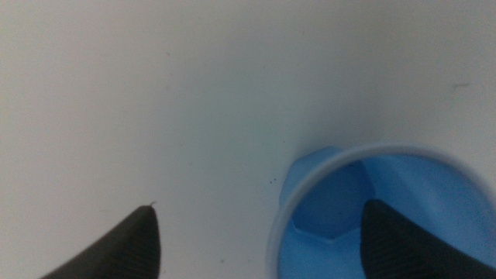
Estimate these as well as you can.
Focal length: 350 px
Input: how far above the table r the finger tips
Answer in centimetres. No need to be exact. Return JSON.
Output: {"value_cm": 6}
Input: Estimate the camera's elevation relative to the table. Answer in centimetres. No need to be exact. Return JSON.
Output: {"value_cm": 18}
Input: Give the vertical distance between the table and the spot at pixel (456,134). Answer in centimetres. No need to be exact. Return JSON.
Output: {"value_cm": 0}
